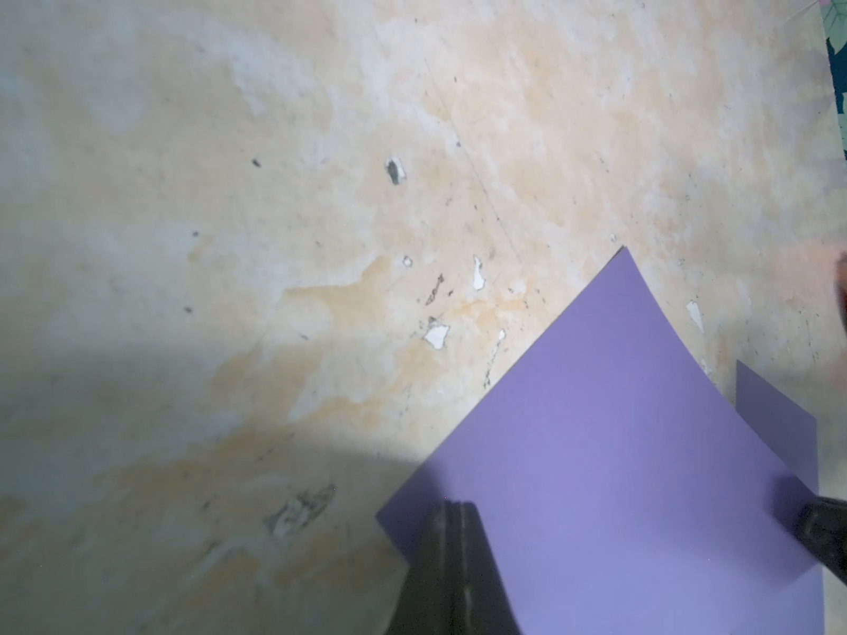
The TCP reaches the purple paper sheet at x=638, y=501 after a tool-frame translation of 7 cm right, 3 cm down and 3 cm forward.
